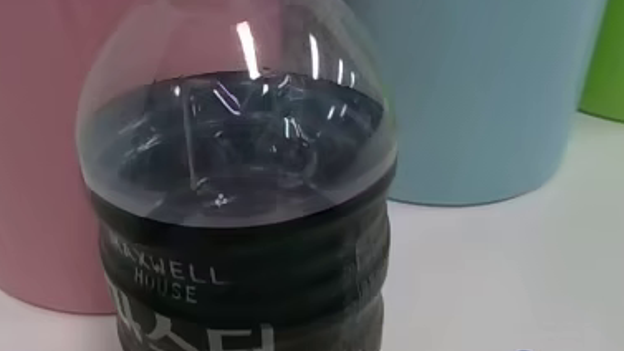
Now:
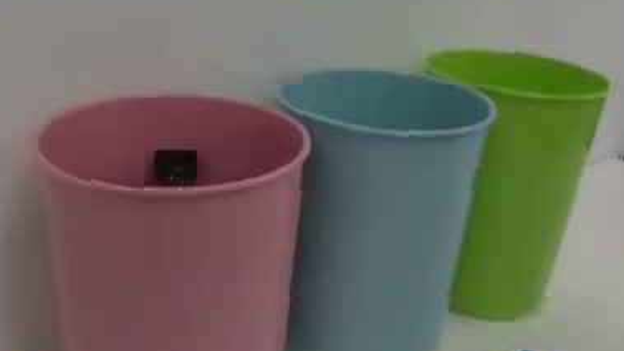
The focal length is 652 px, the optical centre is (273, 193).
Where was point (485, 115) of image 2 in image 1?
out of view
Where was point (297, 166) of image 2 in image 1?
out of view
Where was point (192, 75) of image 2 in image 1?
out of view
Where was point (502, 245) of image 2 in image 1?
out of view
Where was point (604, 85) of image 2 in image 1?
out of view
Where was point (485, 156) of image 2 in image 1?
out of view
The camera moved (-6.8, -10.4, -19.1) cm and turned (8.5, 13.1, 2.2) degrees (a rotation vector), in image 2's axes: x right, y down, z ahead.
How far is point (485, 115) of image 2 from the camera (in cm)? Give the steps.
In image 1: out of view, so can't triangulate
Depth ~ 47.5 cm
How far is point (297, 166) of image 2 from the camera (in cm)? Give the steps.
In image 1: out of view, so can't triangulate
Depth ~ 36.5 cm
